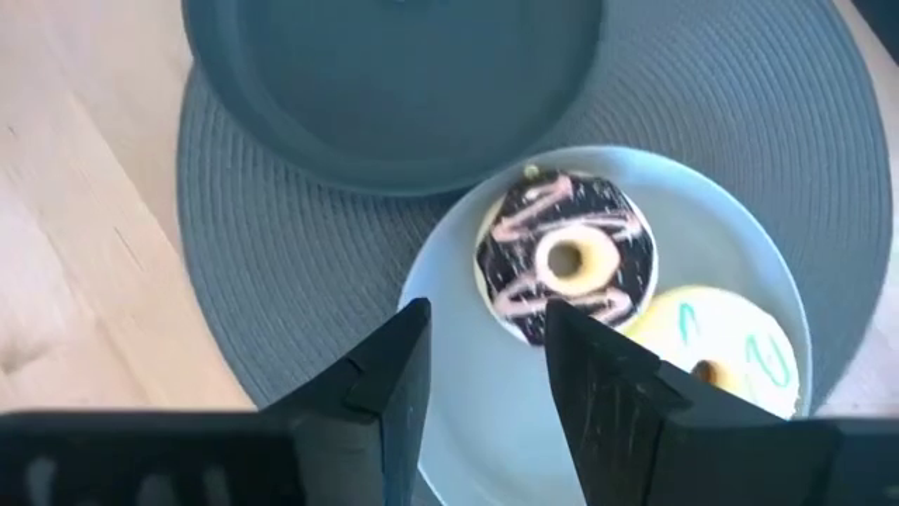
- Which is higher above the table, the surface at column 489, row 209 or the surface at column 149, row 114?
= surface at column 489, row 209
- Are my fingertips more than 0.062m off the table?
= yes
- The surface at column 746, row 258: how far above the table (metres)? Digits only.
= 0.019
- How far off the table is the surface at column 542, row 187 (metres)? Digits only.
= 0.035
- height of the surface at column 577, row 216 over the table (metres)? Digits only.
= 0.036
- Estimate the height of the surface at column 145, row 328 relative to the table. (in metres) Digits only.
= 0.000
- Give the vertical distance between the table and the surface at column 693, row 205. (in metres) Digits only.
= 0.018
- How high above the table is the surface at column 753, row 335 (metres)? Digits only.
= 0.038
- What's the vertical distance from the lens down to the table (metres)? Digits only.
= 0.231
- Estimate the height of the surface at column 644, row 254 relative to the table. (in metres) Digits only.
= 0.037
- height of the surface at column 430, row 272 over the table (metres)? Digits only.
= 0.021
